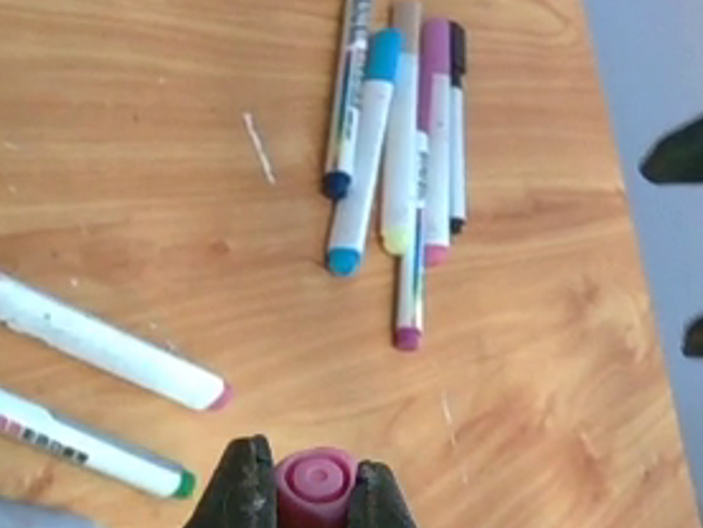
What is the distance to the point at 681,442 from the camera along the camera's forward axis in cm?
66.4

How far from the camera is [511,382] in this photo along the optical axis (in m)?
0.481

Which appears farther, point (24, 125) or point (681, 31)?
point (681, 31)

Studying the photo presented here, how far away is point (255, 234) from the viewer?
0.348 meters

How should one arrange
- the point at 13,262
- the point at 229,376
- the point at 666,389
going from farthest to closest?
1. the point at 666,389
2. the point at 229,376
3. the point at 13,262

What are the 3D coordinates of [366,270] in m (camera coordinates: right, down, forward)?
(0.006, 0.003, 0.400)

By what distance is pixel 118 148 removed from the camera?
30.3 centimetres

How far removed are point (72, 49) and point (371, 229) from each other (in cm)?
15.4

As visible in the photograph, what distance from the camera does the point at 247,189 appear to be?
0.349m

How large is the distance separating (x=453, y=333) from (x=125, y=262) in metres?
0.191

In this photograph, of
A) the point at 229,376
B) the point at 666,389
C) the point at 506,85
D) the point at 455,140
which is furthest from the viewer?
the point at 666,389

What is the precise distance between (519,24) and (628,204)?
199 millimetres

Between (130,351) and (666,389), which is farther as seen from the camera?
(666,389)

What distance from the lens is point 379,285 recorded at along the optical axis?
1.326ft

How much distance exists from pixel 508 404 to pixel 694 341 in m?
0.285

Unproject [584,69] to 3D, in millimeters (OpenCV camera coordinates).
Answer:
(149, -123, 654)

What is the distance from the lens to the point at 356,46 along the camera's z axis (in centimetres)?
41.2

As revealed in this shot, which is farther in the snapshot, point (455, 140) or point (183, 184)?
point (455, 140)

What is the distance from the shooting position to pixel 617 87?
2.349 feet

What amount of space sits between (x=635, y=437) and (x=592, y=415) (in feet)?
0.212

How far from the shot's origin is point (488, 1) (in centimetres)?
55.3

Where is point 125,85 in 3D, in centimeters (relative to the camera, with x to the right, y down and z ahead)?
(-7.0, -5.5, 31.2)

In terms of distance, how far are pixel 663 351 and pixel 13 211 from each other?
0.509 m
